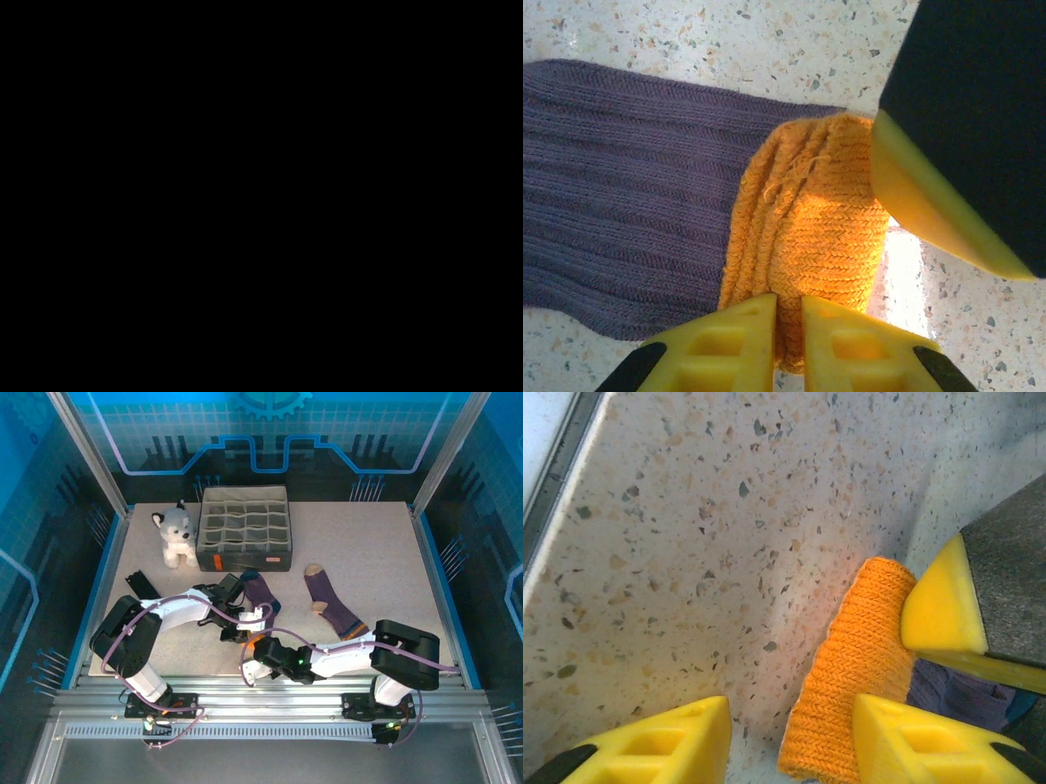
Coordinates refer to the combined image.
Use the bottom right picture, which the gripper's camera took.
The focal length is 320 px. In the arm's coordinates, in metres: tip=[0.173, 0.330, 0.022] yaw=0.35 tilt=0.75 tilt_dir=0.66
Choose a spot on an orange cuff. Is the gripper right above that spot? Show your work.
Orange cuff: at (854, 678)
Going straight down, the gripper lands at: (762, 691)
Error right in the image: about 0.023 m
Error up in the image: about 0.003 m
Image right, in the arm's axes = (cos(yaw), sin(yaw)) = (cos(0.35), sin(0.35)) = (0.939, 0.343)
Image up, in the arm's axes = (-sin(yaw), cos(yaw)) = (-0.343, 0.939)
Move = error right * image right + error up * image up = 0.023 * (0.939, 0.343) + 0.003 * (-0.343, 0.939) = (0.021, 0.011) m
Target = tip + move = (0.173, 0.330) + (0.021, 0.011) = (0.194, 0.341) m
Length of the move = sqrt(0.021^2 + 0.011^2) = 0.024 m
Lined up (within 0.02 m)? 0.024 >= 0.02, so no
